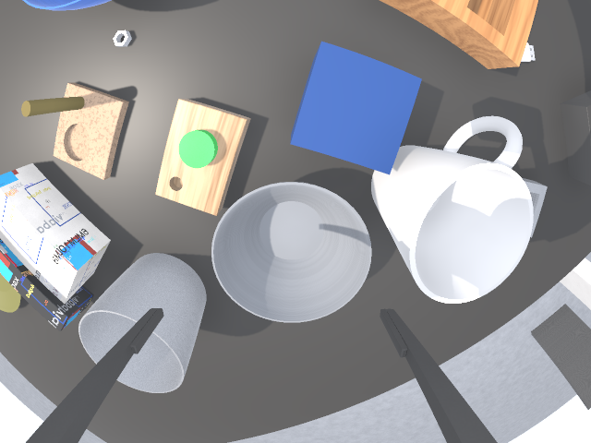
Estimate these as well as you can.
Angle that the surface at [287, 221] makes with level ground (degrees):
0
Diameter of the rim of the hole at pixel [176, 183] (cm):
1.1
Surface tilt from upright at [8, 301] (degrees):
66
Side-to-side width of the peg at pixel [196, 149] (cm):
2.6
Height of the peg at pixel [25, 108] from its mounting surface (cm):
6.3
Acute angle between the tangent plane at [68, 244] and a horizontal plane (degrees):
90
